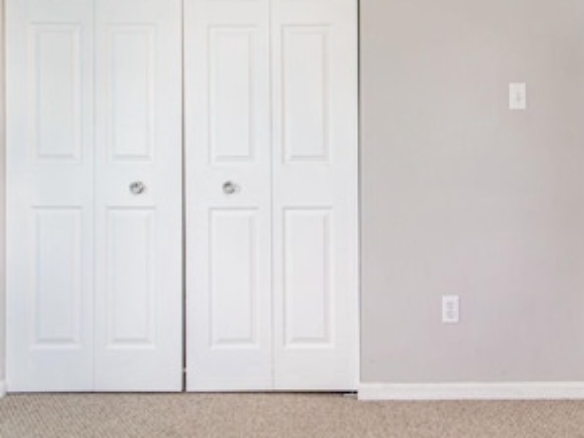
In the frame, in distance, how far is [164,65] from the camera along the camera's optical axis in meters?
3.05

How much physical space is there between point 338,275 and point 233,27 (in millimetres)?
1191

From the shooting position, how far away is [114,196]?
3.07 m

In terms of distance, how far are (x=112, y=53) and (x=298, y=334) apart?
58.4 inches

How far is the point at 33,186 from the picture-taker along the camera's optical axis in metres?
3.07

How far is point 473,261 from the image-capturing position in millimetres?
2961

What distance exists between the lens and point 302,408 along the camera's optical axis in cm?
283

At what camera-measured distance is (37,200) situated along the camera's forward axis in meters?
3.08

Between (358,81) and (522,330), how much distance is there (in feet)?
4.28

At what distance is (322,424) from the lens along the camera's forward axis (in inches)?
103

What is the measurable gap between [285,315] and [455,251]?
0.80 meters

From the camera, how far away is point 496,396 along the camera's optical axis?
2.93 m

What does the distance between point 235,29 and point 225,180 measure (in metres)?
0.67

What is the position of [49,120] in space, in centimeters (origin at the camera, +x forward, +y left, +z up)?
(307, 106, 43)

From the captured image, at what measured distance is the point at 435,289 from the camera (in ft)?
9.74

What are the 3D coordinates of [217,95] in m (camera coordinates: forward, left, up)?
(3.05, 0.33, 0.54)

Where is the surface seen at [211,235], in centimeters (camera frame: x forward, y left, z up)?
(306, 35, -7)

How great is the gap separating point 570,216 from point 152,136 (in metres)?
1.87
